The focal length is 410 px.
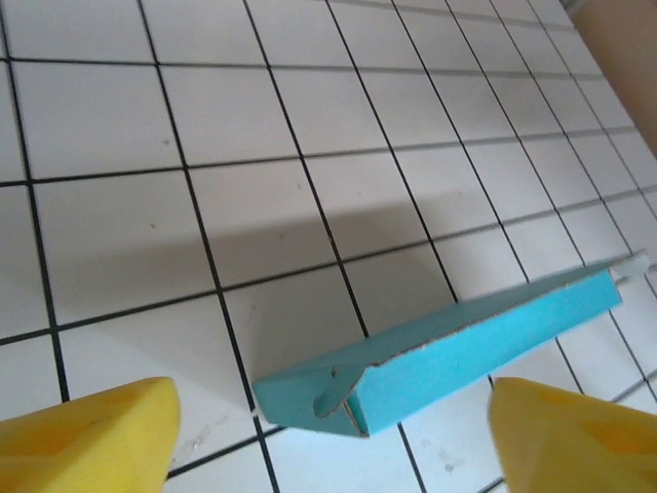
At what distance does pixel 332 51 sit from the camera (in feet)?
1.389

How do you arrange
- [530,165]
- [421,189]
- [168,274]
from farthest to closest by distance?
[530,165], [421,189], [168,274]

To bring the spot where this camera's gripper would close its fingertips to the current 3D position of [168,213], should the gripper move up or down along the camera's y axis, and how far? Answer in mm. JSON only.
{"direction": "up", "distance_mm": 60}

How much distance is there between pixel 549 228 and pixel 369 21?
1.033ft

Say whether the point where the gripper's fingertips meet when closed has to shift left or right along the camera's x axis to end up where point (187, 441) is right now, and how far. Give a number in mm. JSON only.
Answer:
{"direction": "left", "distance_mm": 86}

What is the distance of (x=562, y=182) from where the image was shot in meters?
0.499

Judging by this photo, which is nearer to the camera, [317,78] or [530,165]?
[317,78]

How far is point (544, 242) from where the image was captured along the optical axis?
17.40 inches

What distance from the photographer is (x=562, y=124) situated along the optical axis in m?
0.551

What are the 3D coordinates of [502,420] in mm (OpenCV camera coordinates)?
(38, 37, 86)

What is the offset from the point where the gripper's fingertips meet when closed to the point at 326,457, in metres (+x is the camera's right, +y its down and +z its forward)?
(-0.001, 0.106, 0.177)

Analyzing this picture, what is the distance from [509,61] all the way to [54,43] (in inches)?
21.11

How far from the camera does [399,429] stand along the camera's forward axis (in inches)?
11.72

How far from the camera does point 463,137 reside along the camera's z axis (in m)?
0.456

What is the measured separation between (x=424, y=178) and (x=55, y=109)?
0.316 meters

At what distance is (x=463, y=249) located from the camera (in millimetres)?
391

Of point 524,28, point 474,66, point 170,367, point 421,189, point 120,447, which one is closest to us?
point 120,447

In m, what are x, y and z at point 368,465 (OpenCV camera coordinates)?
(0.029, 0.150, 0.279)

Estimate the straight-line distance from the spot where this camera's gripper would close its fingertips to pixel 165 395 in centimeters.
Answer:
3.7

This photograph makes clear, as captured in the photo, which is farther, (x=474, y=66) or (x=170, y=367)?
(x=474, y=66)

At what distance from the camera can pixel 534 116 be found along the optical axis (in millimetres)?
529

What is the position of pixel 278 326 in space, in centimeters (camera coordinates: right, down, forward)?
(-3.4, 5.5, 29.2)

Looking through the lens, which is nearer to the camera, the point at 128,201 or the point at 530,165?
the point at 128,201

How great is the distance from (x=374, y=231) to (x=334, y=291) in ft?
0.231

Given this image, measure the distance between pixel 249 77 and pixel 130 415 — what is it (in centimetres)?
35.0

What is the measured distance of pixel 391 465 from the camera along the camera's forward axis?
0.936 ft
